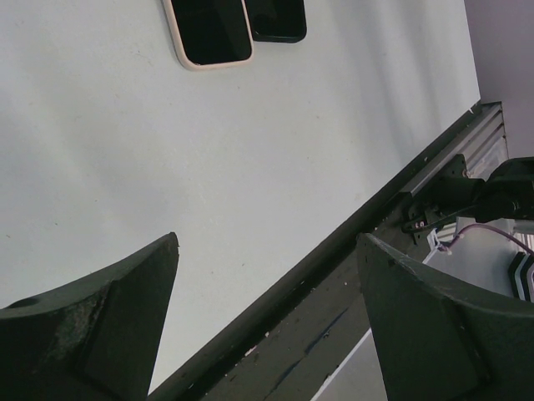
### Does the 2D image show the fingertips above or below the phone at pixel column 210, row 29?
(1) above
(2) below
(2) below

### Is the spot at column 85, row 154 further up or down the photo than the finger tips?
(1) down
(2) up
(2) up

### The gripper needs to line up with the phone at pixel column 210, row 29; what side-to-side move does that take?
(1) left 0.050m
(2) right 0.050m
(1) left 0.050m

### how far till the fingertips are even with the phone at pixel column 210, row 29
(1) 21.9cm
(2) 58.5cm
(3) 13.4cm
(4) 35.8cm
(1) 21.9cm

